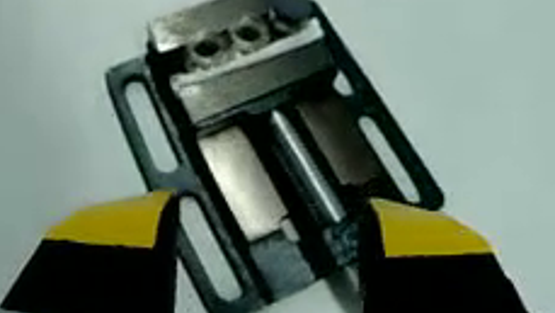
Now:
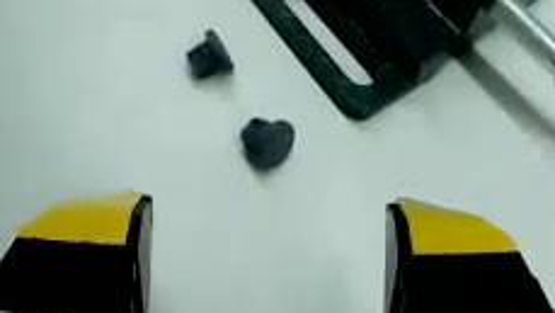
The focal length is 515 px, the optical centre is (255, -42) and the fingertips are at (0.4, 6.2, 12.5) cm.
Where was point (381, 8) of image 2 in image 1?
[251, 250]
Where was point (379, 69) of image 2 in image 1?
[246, 289]
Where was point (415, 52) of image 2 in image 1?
[275, 289]
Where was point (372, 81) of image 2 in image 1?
[237, 296]
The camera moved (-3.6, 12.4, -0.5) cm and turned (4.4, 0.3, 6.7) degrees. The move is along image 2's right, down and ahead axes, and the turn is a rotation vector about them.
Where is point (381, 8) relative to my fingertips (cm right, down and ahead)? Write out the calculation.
Same point in image 1: (251, 250)
Lens distortion: too large to triangulate
Depth by eye ≈ 19.7 cm
Right of the camera = (x − centre x) × depth ÷ focal length = (381 − 255) × 19.7 ÷ 515 = 4.8 cm
Down from the camera = (y − centre y) × depth ÷ focal length = (8 − (-42)) × 19.7 ÷ 515 = 1.9 cm
From the fingertips = (right, down, depth) − fingertips = (4.8, 1.9, 19.7) − (0.4, 6.2, 12.5) = (4.4, -4.3, 7.2) cm
If I closed now, would that point be between the fingertips? no
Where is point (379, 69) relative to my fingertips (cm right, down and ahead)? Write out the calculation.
Same point in image 1: (246, 289)
Lens distortion: too large to triangulate
Depth by eye ≈ 19.9 cm
Right of the camera ≈ 4.9 cm
Down from the camera ≈ 4.4 cm
From the fingertips = (right, down, depth) − fingertips = (4.9, 4.4, 19.9) − (0.4, 6.2, 12.5) = (4.5, -1.8, 7.4) cm
If I closed now, would that point be between the fingertips? no
